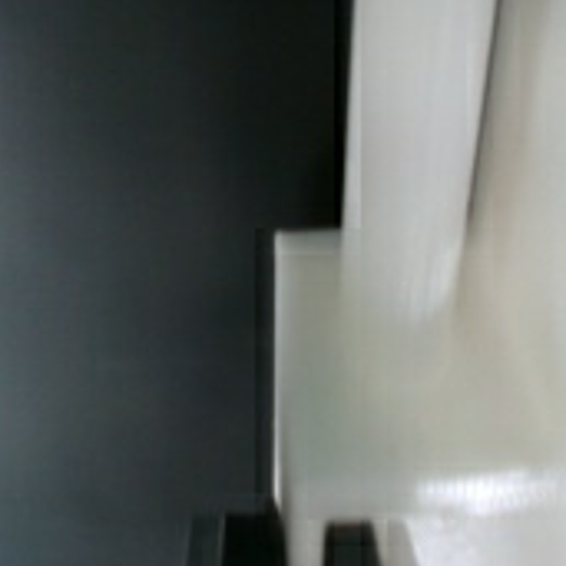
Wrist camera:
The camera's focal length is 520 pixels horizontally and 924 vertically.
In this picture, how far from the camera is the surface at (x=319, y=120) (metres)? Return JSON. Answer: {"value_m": 0.093}
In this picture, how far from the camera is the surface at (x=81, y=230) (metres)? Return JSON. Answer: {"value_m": 0.092}
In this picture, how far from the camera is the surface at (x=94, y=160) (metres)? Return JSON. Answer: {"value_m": 0.088}
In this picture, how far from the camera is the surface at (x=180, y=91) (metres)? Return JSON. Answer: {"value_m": 0.084}
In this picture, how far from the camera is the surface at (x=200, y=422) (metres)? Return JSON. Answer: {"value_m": 0.108}
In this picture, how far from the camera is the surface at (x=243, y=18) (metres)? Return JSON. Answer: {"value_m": 0.081}
